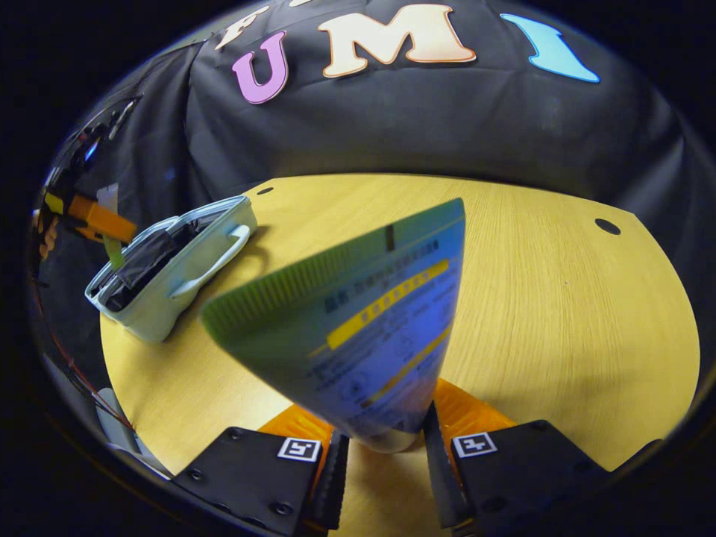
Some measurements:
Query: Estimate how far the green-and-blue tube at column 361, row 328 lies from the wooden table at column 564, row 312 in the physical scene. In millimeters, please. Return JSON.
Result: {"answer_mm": 245}
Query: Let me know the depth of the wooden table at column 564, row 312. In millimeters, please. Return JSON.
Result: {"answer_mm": 175}
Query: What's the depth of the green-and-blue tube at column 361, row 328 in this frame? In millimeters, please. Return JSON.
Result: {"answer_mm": 53}
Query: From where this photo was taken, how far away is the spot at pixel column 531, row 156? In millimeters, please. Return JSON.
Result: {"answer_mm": 397}
